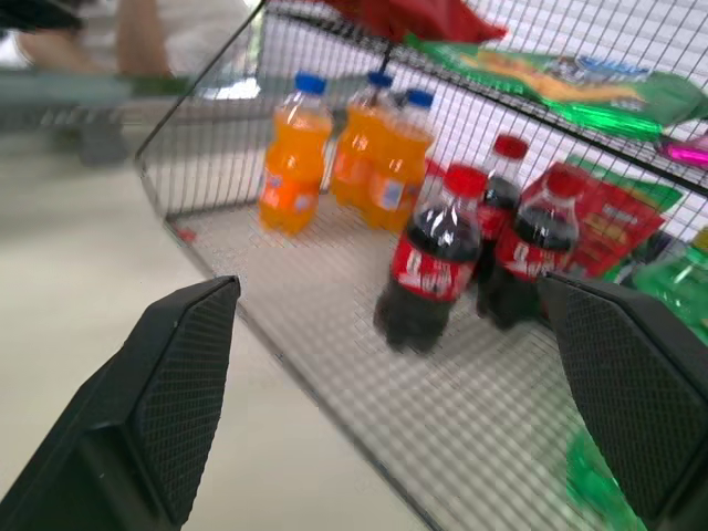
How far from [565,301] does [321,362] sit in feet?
0.860

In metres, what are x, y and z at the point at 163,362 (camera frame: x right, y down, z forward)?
(-0.027, 0.015, 0.064)

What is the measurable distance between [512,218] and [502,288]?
65mm

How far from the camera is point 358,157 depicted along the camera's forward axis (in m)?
0.501

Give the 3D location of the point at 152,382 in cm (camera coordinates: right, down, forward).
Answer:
(-2.8, 1.7, 6.2)

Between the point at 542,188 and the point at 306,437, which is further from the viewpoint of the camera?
the point at 542,188

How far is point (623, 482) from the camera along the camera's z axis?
0.073m

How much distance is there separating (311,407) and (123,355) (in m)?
0.249

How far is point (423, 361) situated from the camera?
364mm

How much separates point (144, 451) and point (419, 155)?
1.462 feet

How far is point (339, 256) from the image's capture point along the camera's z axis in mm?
458

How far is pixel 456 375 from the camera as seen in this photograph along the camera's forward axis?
36.0cm

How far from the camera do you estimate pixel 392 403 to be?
321 millimetres

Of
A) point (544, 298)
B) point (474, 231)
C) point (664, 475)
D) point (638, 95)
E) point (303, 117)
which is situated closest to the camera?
point (664, 475)

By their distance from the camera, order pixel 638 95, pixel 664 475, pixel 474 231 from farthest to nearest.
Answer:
pixel 474 231
pixel 638 95
pixel 664 475

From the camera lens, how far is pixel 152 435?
60 millimetres

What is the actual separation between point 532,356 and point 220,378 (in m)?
0.376

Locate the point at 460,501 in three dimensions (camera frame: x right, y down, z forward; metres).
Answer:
(0.070, 0.148, 0.270)

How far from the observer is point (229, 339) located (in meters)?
0.095

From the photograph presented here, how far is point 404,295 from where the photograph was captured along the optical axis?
0.339 metres

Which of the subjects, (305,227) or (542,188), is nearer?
(542,188)

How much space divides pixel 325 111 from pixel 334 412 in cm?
26.7

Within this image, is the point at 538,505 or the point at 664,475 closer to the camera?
the point at 664,475
